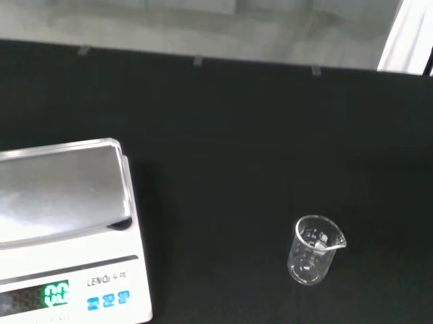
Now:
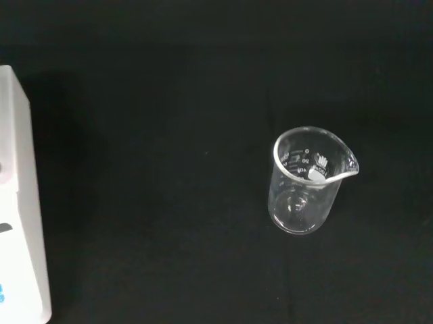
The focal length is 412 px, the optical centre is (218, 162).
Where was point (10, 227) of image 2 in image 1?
[137, 257]
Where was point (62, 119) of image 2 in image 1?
[151, 192]
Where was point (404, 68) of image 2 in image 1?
[384, 180]
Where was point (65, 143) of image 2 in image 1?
[153, 208]
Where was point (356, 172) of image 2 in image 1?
[344, 246]
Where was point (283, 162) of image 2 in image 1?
[300, 235]
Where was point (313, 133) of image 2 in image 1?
[320, 220]
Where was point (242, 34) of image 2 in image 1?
[272, 144]
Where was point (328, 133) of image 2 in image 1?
[329, 221]
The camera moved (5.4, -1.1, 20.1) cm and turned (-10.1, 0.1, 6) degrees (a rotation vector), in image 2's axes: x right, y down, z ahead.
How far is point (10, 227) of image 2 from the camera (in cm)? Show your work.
In image 1: (137, 257)
Lens distortion: small
With the camera's turn undone = (137, 257) rotated by (10.1, -0.1, -6) degrees = (145, 191)
Disparity in x = 145 − 10 = 135 px
Pixels from centre = 145 − 218 = -73 px
Depth = (focal length × move right − pixels from centre × move ahead) / disparity = (412 × 5.4 − (-73) × 20.1) / 135 = (2224.8 − (-1467.3)) / 135 = 3692.1 / 135 = 27.3 cm
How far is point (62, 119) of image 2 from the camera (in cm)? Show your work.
In image 1: (151, 192)
Lens distortion: small
With the camera's turn undone = (151, 192) rotated by (10.1, -0.1, -6) degrees = (150, 126)
Disparity in x = 150 − 62 = 88 px
Pixels from centre = 150 − 218 = -68 px
Depth = (focal length × move right − pixels from centre × move ahead) / disparity = (412 × 5.4 − (-68) × 20.1) / 88 = (2224.8 − (-1366.8)) / 88 = 3591.6 / 88 = 40.8 cm
